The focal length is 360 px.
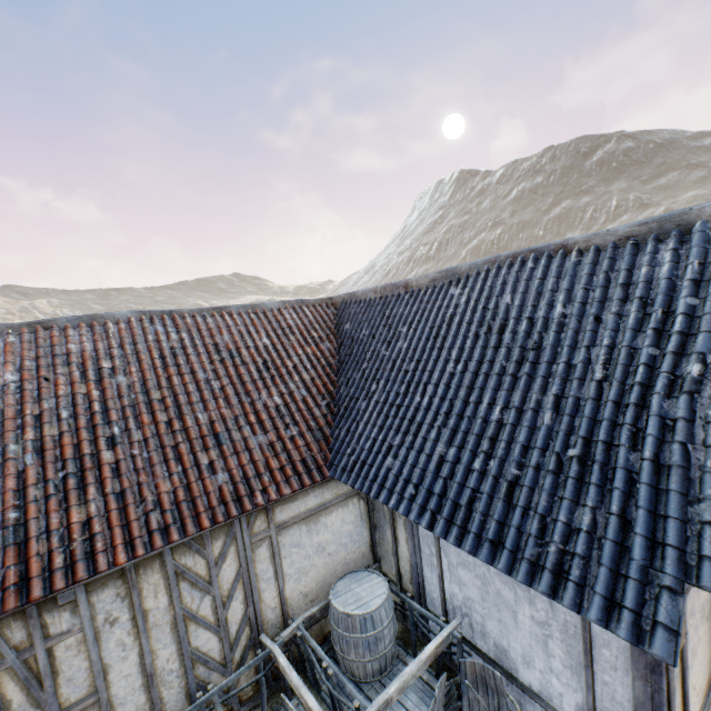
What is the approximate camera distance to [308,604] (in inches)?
225

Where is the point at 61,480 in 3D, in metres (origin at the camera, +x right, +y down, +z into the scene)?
(-3.72, 1.58, 4.50)

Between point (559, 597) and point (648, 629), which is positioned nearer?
point (648, 629)

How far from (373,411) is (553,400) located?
2.80 metres

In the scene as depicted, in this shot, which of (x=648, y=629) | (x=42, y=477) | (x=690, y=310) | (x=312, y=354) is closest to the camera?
(x=648, y=629)

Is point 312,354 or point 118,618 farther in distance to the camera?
point 312,354

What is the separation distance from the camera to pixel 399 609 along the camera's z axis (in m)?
5.77

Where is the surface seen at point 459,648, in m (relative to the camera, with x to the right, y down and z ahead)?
(1.41, 3.98, 4.83)

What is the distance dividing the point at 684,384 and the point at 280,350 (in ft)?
20.2

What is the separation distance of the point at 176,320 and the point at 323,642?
20.7 ft

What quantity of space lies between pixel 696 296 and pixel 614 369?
0.94 metres

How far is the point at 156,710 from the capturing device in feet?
14.6

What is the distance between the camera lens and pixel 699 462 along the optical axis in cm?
269

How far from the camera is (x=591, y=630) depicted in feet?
11.9

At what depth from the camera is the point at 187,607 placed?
4.67 m

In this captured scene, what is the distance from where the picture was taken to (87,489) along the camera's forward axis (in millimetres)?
4488

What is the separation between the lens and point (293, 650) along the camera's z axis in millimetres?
5578

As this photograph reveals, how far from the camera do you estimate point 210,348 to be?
676cm

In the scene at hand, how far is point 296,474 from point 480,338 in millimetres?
3467

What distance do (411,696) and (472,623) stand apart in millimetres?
1330

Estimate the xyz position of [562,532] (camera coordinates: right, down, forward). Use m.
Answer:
(1.78, 1.52, 3.06)

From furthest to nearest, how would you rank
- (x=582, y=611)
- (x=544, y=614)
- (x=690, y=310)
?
(x=544, y=614)
(x=690, y=310)
(x=582, y=611)
